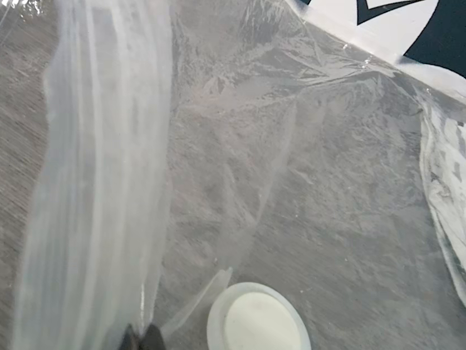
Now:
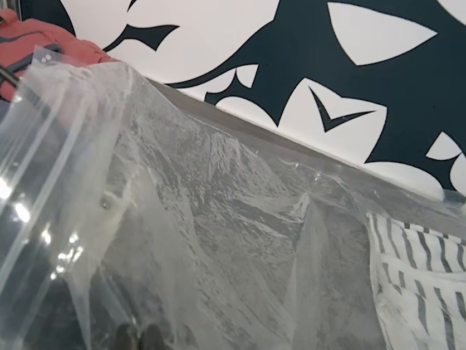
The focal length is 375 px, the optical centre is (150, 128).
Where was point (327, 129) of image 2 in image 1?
[361, 20]
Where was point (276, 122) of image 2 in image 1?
[303, 9]
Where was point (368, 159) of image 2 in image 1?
[402, 58]
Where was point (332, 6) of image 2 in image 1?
out of view
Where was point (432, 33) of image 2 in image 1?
out of view
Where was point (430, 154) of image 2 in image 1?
out of view
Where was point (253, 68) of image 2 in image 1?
out of view
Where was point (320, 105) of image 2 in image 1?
out of view
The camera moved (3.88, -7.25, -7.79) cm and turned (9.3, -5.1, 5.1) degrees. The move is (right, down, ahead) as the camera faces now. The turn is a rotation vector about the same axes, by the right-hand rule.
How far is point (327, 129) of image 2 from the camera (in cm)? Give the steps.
Same point in image 1: (361, 20)
Lens distortion: small, but non-square pixels can throw off triangulation
Depth by eye ≈ 51.4 cm
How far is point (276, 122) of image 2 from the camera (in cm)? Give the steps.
Same point in image 1: (303, 9)
Lens distortion: small, but non-square pixels can throw off triangulation
Depth by eye ≈ 54.8 cm
